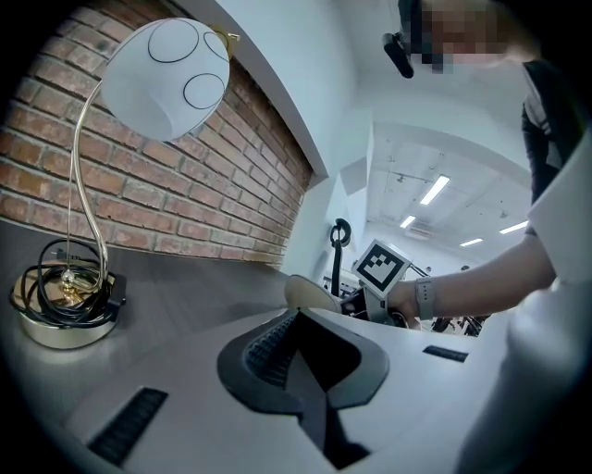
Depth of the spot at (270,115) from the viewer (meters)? Close to 0.507 m.
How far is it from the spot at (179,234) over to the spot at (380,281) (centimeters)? Roughly 51.9 cm.
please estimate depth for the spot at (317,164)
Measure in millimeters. Its depth is about 811 mm.
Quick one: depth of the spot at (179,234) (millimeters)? Somewhere near 357 mm.
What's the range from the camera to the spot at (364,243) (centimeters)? Roughly 519.8 cm from the viewpoint.
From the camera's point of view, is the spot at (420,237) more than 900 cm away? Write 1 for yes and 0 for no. 0
